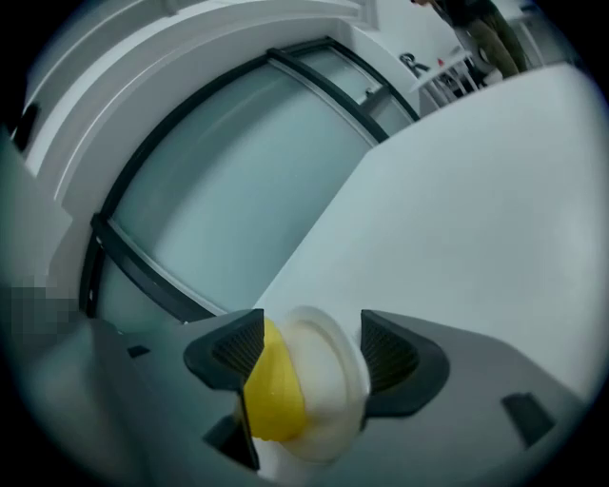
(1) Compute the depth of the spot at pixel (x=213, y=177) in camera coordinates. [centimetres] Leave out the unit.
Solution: 57.9
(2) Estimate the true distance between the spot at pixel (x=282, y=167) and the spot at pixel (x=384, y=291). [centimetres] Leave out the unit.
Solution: 74.3
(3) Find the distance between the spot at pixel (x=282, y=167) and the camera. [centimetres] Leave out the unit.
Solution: 68.6
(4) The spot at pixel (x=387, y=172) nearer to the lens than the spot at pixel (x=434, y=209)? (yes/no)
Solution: No
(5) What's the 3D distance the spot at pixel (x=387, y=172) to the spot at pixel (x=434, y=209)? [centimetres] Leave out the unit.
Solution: 15.1
